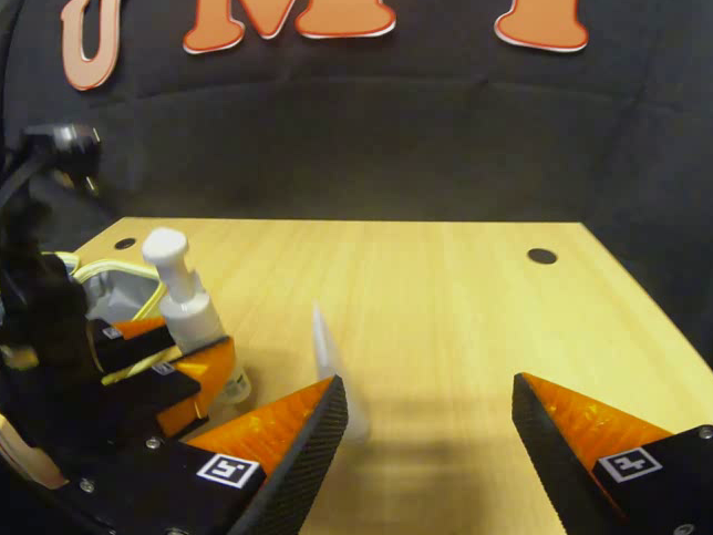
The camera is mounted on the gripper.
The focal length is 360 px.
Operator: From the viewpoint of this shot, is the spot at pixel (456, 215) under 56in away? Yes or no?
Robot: yes
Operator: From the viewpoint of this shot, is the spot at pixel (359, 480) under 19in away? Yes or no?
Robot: yes
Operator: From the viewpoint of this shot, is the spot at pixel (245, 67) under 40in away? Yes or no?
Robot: yes
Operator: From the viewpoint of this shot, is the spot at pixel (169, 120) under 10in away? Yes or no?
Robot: no
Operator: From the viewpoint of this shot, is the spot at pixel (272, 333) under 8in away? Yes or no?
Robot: no
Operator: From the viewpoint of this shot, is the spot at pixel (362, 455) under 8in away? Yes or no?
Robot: no
